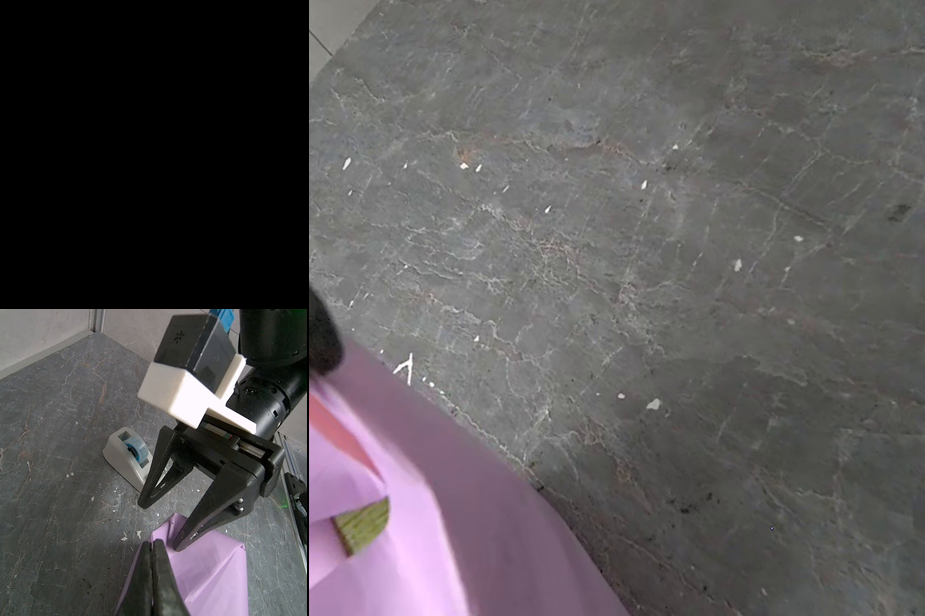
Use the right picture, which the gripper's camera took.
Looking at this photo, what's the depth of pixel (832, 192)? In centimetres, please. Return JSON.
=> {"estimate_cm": 25.8}
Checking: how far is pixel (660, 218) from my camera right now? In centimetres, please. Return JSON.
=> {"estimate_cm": 29.0}
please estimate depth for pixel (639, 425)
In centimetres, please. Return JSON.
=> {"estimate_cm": 24.4}
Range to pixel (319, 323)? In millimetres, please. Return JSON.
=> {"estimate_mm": 69}
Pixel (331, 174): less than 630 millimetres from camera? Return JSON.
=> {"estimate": true}
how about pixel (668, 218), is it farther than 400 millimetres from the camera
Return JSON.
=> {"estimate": false}
